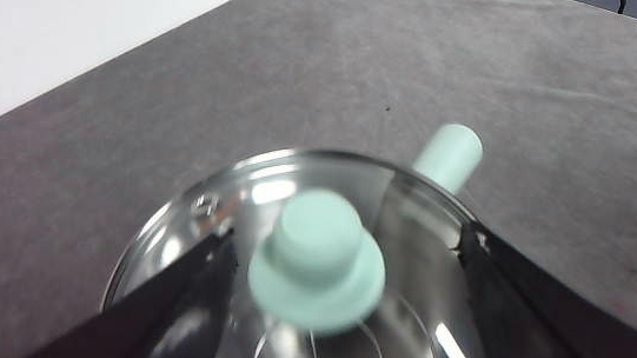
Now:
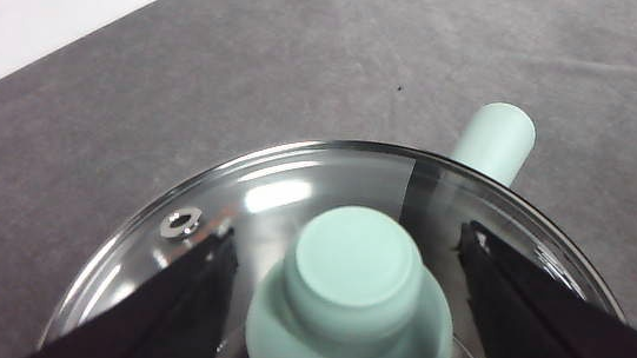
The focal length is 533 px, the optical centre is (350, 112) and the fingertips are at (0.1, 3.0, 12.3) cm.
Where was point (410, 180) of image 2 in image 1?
[376, 183]
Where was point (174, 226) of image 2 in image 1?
[201, 207]
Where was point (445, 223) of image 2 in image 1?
[399, 214]
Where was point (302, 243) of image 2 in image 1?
[287, 214]
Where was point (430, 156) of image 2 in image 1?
[391, 164]
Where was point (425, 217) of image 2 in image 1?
[384, 210]
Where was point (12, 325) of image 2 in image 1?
[58, 296]
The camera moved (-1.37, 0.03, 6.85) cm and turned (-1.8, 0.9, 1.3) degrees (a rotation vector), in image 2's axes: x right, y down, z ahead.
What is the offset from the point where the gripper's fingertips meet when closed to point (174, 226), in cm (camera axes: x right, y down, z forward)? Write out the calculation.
In image 1: (201, 207)
Lens distortion: small
Without the rotation = (201, 207) rotated by (1.8, -0.9, -1.3) degrees = (195, 194)
Parallax in y = 194 - 226 = -32 px
Pixels from centre = 194 - 112 = 82 px
Depth = (focal length × move down - pixels from centre × move ahead) / parallax = (533 × 0.03 - 82 × 6.85) / (-32) = (15.99 - 561.7) / (-32) = -545.71 / (-32) = 17.1 cm
Right of the camera = (x - centre x) × depth / focal length = (174 - 350) × 17.1 / 533 = -5.6 cm
Down from the camera = (y - centre y) × depth / focal length = (226 - 112) × 17.1 / 533 = 3.7 cm
Offset = (right, down, depth) - fingertips = (-5.6, 3.7, 17.1) - (0.1, 3.0, 12.3) = (-5.7, 0.7, 4.8) cm
Would closing now pinch that exact spot? no
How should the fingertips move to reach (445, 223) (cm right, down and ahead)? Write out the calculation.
In image 1: (399, 214)
Lens distortion: small
Without the rotation = (399, 214) rotated by (1.8, -0.9, -1.3) degrees = (392, 196)
Parallax in x = 392 - 445 = -53 px
Pixels from centre = 392 - 350 = 42 px
Depth = (focal length × move right - pixels from centre × move ahead) / parallax = (533 × (-1.37) - 42 × 6.85) / (-53) = (-730.21 - 287.7) / (-53) = -1017.91 / (-53) = 19.2 cm
Right of the camera = (x - centre x) × depth / focal length = (445 - 350) × 19.2 / 533 = 3.4 cm
Down from the camera = (y - centre y) × depth / focal length = (223 - 112) × 19.2 / 533 = 4.0 cm
Offset = (right, down, depth) - fingertips = (3.4, 4.0, 19.2) - (0.1, 3.0, 12.3) = (3.3, 1.0, 6.9) cm
Would closing now pinch that exact spot? no
